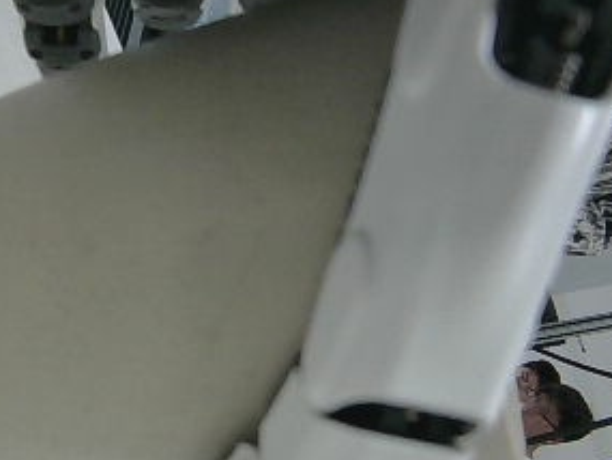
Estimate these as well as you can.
the point at (389, 226) or the point at (142, 370) nearer to camera
Answer: point at (389, 226)
Which is at less depth: the point at (232, 48) or the point at (368, 435)?
Answer: point at (368, 435)
Checking: how far is the point at (396, 319) from the point at (232, 48) (inches)?
Answer: 1.8
Tell me how far it is between the point at (142, 370) and the point at (368, 435). Use inches.
Answer: 1.3
